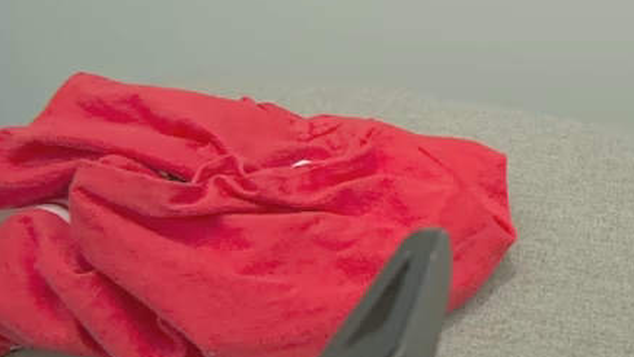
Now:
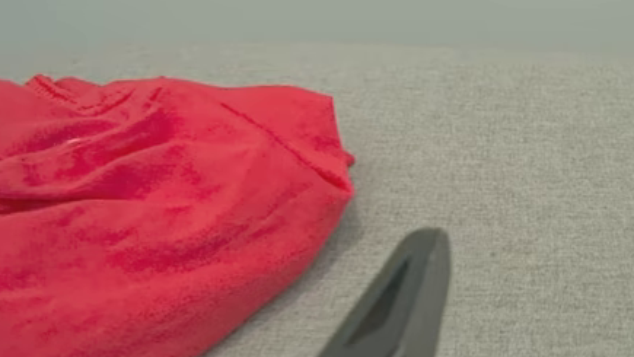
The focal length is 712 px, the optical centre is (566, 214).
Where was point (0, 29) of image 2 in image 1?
[161, 43]
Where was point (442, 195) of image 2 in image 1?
[580, 250]
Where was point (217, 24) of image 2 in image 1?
[352, 65]
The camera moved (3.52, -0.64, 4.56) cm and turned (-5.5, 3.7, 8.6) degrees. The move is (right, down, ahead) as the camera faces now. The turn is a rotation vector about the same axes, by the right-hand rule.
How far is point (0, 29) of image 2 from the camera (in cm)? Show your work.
In image 1: (161, 43)
Lens distortion: too large to triangulate
Estimated depth: about 71.5 cm
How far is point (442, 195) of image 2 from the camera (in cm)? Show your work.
In image 1: (580, 250)
Lens distortion: small
Without the rotation = (580, 250) rotated by (5.5, -3.7, -8.6) degrees = (534, 183)
Shift in x = 534 - 442 = 92 px
Pixels from centre = 534 - 566 = -32 px
Depth = (focal length * move right - pixels from centre * move ahead) / shift = (712 * 3.52 - (-32) * 4.56) / 92 = (2506.24 - (-145.92)) / 92 = 2652.16 / 92 = 28.8 cm
